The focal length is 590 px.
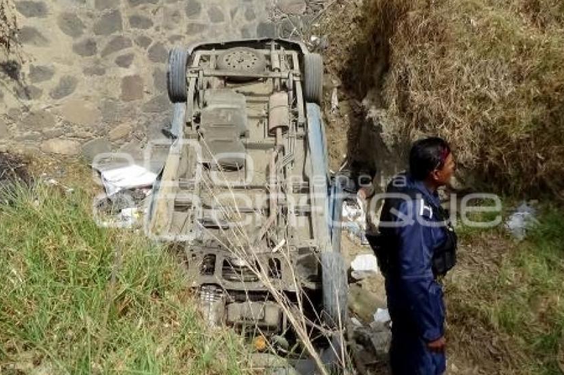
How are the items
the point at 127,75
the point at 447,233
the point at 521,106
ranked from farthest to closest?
the point at 127,75 > the point at 521,106 > the point at 447,233

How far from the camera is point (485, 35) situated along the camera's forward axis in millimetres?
5309

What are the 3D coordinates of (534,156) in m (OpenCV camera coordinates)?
(2.04, -0.25, 4.76)

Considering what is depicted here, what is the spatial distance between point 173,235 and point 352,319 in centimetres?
147

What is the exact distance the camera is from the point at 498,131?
491 centimetres

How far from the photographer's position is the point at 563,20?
5.30 m

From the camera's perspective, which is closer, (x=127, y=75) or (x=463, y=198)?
(x=463, y=198)

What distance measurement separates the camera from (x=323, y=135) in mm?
5403

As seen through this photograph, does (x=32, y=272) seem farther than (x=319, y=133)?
No

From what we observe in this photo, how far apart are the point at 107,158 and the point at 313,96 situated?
8.89 feet

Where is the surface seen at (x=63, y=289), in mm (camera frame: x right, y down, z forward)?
(-1174, 546, 3161)

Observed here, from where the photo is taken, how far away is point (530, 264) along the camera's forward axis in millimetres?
4289

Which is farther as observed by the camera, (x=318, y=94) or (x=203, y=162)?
(x=318, y=94)

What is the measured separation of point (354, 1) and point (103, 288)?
5797mm

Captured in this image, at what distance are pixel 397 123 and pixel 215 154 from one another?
1873 millimetres

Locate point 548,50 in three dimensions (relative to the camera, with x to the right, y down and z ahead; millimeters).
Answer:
(2242, -1152, 4960)

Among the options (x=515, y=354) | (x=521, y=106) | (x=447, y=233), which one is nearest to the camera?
(x=447, y=233)

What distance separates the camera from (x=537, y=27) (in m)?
5.37

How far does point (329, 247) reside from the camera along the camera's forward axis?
4182mm

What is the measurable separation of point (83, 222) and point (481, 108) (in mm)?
3413

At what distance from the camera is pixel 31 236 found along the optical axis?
3346 mm

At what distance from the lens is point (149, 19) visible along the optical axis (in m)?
6.94

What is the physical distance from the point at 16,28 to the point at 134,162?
191 centimetres
